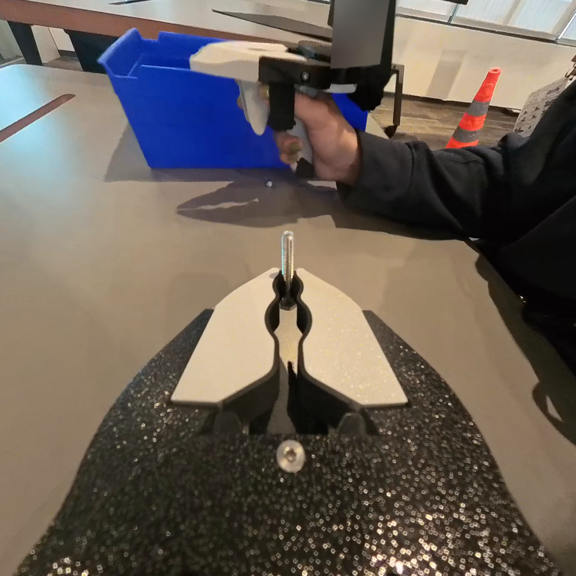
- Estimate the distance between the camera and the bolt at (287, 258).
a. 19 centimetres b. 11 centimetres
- b
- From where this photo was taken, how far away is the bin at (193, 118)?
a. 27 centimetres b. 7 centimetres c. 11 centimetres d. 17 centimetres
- a
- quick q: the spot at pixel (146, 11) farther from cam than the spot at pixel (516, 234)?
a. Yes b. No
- a
